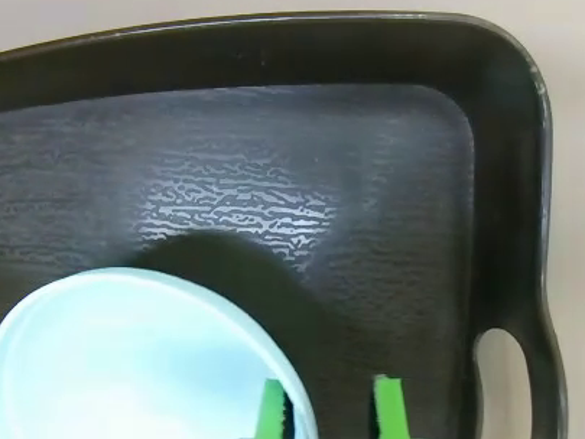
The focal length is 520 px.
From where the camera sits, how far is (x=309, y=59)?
16.3cm

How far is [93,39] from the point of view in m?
0.155

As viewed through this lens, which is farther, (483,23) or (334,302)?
(334,302)

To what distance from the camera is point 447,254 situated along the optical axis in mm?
176

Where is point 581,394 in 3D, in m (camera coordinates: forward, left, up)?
(0.180, -0.116, -0.069)

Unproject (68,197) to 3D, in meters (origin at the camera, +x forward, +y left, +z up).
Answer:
(0.190, 0.086, 0.010)

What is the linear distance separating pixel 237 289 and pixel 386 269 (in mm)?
53

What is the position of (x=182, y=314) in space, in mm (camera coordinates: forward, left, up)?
(158, 34, -29)

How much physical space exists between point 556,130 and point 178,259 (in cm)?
14.4

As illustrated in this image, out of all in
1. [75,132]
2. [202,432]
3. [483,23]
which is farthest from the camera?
[75,132]

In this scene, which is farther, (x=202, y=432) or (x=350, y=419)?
(x=350, y=419)

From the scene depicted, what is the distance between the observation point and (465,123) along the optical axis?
0.554 ft

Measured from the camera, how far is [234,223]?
183 millimetres

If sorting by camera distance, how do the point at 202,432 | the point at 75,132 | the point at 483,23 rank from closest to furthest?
the point at 483,23 → the point at 202,432 → the point at 75,132

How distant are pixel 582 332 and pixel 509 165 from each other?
0.077 m

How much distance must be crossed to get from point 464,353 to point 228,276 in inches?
3.56

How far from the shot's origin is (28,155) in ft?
0.625

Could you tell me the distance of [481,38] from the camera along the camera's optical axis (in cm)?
14.4

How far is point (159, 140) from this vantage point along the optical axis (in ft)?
0.600

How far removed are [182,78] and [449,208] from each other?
0.334 ft

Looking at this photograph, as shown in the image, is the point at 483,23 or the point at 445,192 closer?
the point at 483,23

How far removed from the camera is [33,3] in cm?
18.7

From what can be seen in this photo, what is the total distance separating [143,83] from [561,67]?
14.8cm
